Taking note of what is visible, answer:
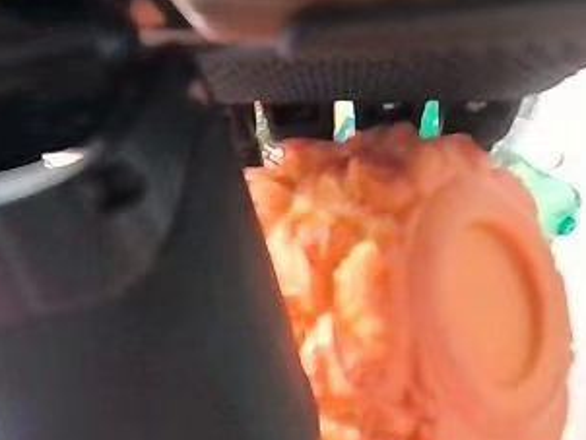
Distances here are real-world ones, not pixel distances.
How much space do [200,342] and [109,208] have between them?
16mm

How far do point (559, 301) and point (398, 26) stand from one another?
0.085m

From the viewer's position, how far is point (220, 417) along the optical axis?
0.062 metres

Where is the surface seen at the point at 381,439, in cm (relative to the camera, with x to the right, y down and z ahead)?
(1.5, 3.6, 9.2)

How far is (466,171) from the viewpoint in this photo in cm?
10.8

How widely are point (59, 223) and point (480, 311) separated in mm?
78

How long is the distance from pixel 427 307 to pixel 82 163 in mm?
65

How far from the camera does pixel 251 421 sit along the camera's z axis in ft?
0.209

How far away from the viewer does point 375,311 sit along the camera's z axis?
9.4 cm

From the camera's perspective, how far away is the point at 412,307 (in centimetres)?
9.6

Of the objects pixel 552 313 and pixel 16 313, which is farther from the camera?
pixel 552 313

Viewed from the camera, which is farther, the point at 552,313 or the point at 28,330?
the point at 552,313

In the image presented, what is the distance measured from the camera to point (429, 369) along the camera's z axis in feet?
0.313

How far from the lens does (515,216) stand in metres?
0.113

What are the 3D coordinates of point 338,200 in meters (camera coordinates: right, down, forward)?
(0.008, -0.003, 0.101)

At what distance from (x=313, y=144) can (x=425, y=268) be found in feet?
0.105

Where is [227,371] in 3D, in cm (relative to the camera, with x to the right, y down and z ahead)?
(-0.7, 1.6, 6.0)

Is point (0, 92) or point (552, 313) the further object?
point (552, 313)

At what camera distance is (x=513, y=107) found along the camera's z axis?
10.9cm

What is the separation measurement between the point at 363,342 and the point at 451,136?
44mm

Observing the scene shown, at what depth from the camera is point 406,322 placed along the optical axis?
9.5cm
